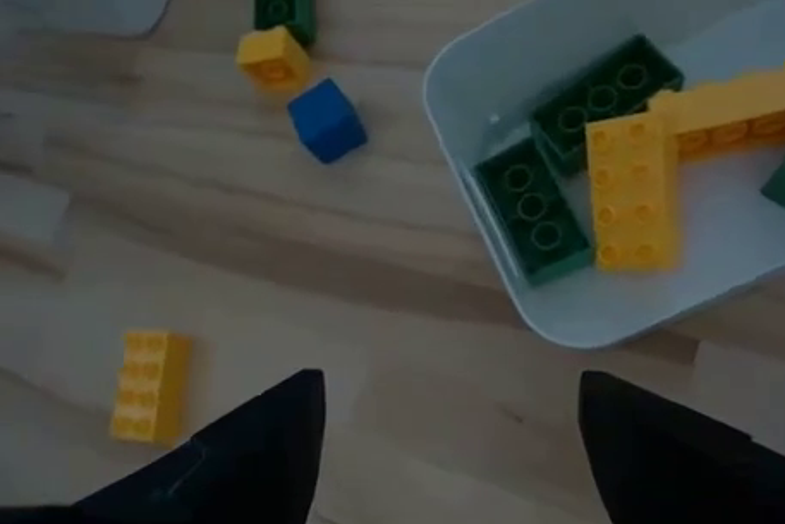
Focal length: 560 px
If the yellow brick at (754,110) were nudged slightly to the left from the camera's view, would the yellow brick at (754,110) and the small yellow block at (273,60) end up further apart or closer together?
=> closer together
Which direction, left or right from the camera's perspective, does the small yellow block at (273,60) travel if someone pushes it directly away from the yellow brick at (754,110)?
=> left
Which of the yellow brick at (754,110) or the small yellow block at (273,60) could the wrist camera touch with a longer straight move?
=> the small yellow block
